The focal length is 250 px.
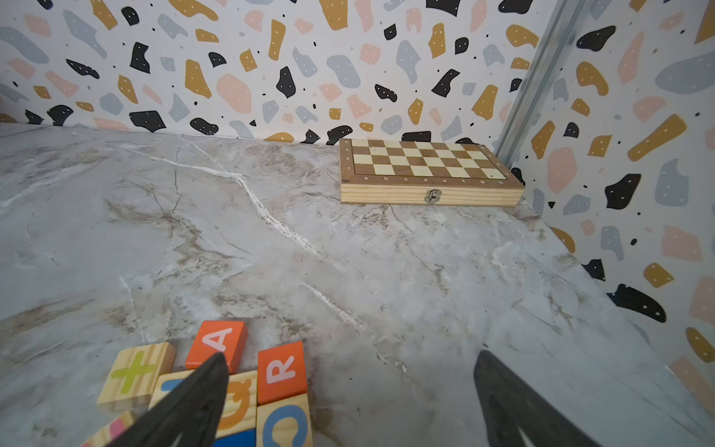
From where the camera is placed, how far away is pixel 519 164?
18.07 inches

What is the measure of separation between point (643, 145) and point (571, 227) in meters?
0.117

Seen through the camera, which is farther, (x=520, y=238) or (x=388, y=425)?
(x=520, y=238)

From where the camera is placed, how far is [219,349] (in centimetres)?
16.9

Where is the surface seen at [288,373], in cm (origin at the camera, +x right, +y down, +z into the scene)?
(-4.2, 9.2, 16.2)

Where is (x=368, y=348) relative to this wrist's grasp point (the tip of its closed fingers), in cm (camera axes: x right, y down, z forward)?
(1.1, 3.9, 9.5)

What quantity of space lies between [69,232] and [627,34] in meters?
0.653

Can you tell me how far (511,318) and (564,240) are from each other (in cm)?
22.9

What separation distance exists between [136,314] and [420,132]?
0.464 m

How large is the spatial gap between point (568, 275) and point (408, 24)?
0.376m

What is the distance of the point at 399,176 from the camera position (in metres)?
0.321

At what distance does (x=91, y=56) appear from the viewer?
397 millimetres

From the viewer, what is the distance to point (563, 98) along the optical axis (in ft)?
1.231

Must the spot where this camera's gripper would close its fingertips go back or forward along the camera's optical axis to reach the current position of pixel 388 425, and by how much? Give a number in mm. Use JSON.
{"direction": "forward", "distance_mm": 62}

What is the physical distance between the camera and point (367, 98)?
437 mm

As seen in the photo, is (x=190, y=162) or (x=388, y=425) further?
(x=190, y=162)

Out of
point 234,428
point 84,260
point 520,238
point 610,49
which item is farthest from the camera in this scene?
point 610,49

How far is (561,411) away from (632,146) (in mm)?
295

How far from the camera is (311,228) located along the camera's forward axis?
0.281m

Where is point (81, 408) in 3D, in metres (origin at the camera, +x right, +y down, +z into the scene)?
(-0.165, 0.106, 0.152)

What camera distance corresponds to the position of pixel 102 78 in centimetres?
41.5

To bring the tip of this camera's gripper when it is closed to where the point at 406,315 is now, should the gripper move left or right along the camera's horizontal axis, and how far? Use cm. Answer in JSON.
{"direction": "right", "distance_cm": 4.6}

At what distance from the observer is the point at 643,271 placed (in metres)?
0.268

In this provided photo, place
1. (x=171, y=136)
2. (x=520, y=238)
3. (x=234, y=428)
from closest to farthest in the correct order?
(x=234, y=428) → (x=520, y=238) → (x=171, y=136)

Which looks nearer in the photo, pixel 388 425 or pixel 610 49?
pixel 388 425

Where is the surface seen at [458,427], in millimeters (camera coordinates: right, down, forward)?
(68, 122, 158)

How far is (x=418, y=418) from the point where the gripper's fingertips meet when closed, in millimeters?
102
